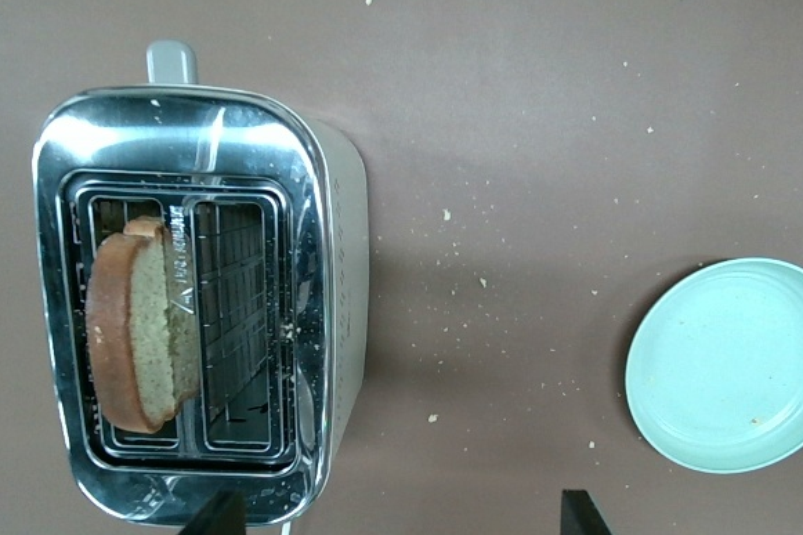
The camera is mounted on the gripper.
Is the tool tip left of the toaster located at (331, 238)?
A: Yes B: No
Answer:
B
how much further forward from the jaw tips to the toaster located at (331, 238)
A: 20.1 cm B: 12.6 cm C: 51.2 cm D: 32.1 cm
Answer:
B
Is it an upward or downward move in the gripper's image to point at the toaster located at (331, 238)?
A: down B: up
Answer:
B
